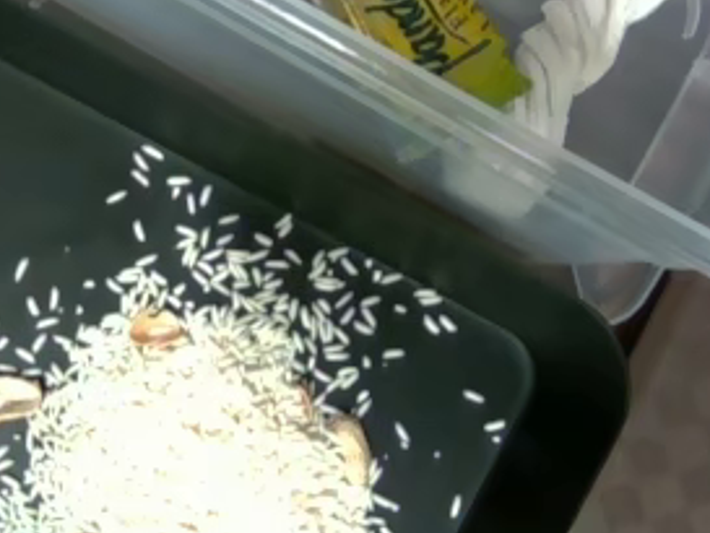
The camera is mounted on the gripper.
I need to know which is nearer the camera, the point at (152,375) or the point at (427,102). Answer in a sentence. Between the point at (152,375) and the point at (427,102), the one more in the foreground is the point at (427,102).
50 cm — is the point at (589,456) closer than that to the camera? Yes
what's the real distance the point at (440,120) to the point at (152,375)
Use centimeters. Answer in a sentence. In the real scene, the point at (440,120) and the point at (152,375) are separated by 12.6 cm, point to point.
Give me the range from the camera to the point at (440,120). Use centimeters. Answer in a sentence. The camera depth at the point at (440,120) is 16.7 cm.
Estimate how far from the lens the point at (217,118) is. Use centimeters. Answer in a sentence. The range from the camera to the point at (217,118) is 24.4 cm.
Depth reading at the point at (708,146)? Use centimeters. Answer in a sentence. The camera sees the point at (708,146) at a depth of 28.5 cm.
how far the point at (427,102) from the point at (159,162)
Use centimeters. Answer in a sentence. As the crow flies, the point at (427,102) to the point at (159,162) is 11.4 cm.
